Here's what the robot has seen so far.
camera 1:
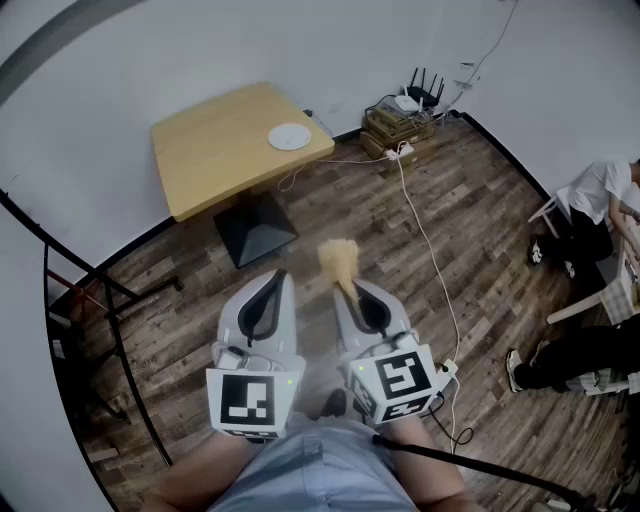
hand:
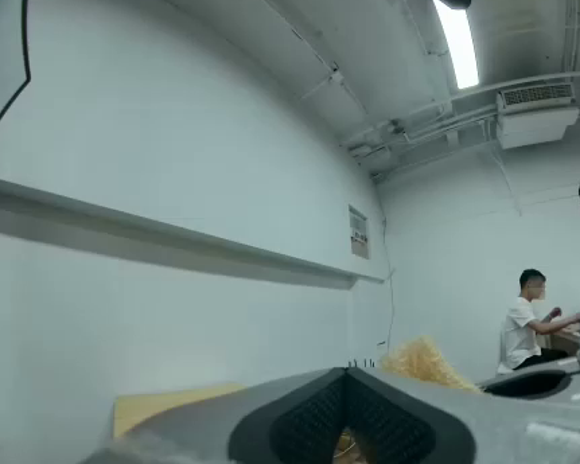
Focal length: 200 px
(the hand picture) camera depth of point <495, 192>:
1.58 m.
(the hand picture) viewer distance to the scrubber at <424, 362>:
0.10 m.
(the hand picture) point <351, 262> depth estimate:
1.82 m.
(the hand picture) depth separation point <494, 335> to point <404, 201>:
1.17 m.
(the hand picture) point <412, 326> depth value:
1.92 m.
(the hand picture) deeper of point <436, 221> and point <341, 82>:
Point <436, 221>.
